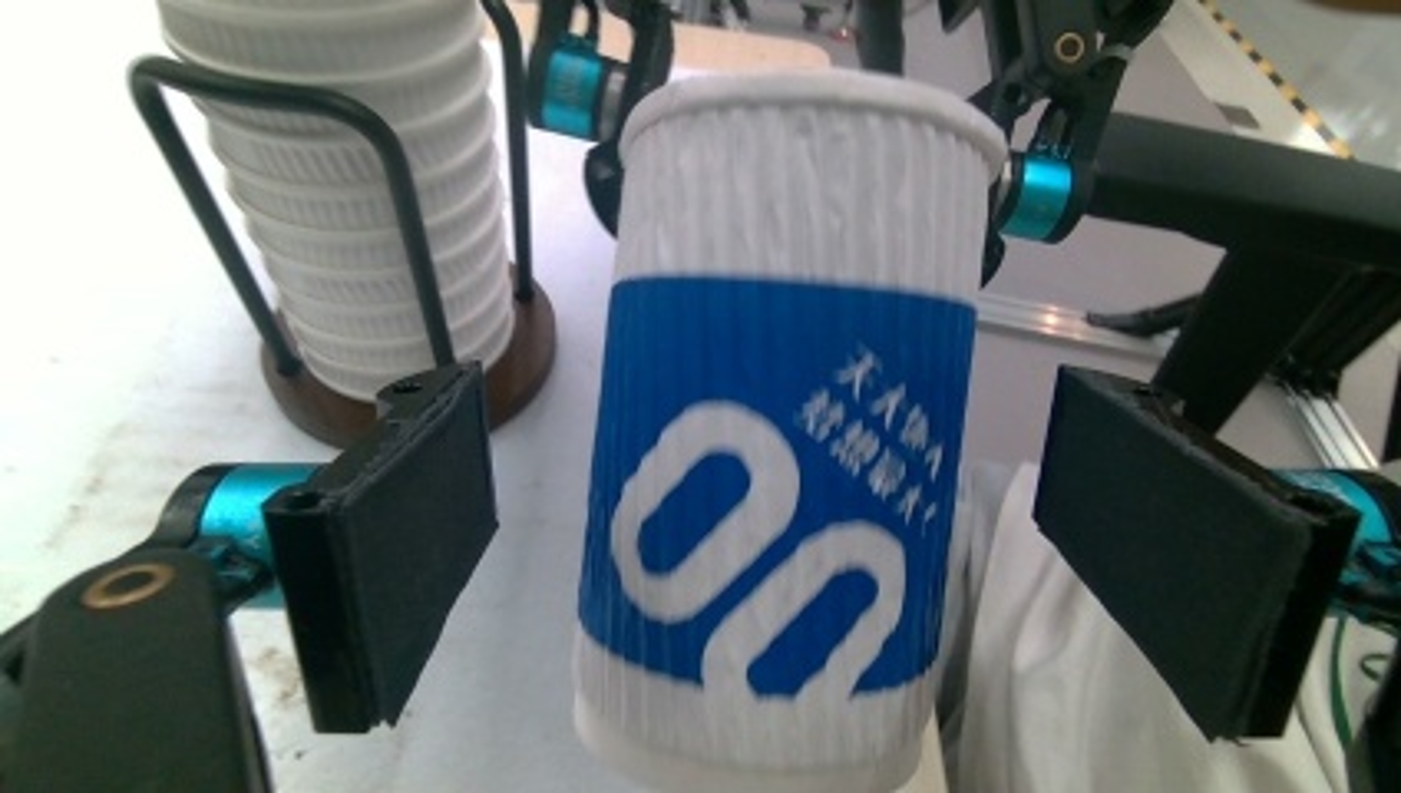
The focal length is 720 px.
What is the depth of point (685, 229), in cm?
8.5
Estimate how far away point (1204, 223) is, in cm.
33.3
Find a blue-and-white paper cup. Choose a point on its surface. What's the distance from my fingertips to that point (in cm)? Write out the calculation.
Where the fingertips would meet: at (761, 443), depth ≈ 11.4 cm
Blue-and-white paper cup: at (804, 223), depth ≈ 8.1 cm
Forward = object depth - fingertip depth = 8.1 - 11.4 = -3.3 cm
Right of the fingertips ≈ 0.2 cm
Down from the fingertips ≈ -2.7 cm
Straight-line distance = √(forward² + right² + down²) = √((-3.3)² + 0.2² + (-2.7)²) = 4.3 cm
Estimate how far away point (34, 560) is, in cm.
21.5
